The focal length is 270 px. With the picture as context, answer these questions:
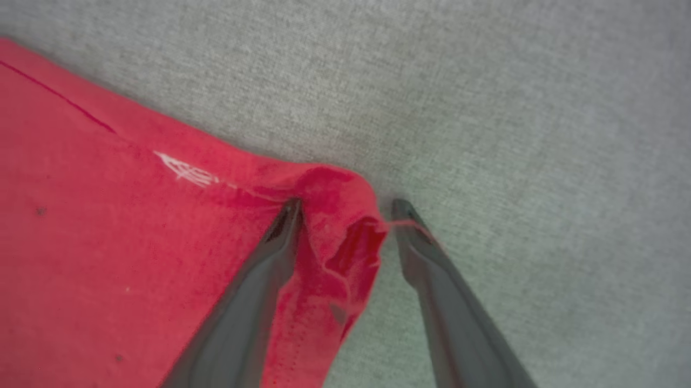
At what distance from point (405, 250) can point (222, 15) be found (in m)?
0.094

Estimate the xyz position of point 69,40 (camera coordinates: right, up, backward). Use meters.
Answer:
(-0.089, 0.049, -0.080)

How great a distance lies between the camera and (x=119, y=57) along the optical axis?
8.2 centimetres

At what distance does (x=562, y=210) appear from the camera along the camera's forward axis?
99mm

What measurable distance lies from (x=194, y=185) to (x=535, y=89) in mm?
123

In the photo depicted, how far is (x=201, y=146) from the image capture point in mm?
86

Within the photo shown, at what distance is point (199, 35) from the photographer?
82 millimetres

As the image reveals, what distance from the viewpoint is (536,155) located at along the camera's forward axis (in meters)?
0.094

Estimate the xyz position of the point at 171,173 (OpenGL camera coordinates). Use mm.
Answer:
(-57, 6, -88)

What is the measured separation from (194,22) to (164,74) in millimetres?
19

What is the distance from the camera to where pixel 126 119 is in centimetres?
8.3

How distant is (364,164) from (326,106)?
0.023m

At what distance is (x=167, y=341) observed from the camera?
3.88 inches

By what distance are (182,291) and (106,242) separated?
0.103ft

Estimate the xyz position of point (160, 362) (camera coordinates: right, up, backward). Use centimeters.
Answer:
(-7.2, -6.8, -10.0)

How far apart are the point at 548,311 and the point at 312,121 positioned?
123 millimetres

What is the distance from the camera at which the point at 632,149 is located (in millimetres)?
96

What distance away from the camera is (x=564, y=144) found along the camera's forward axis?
94 mm
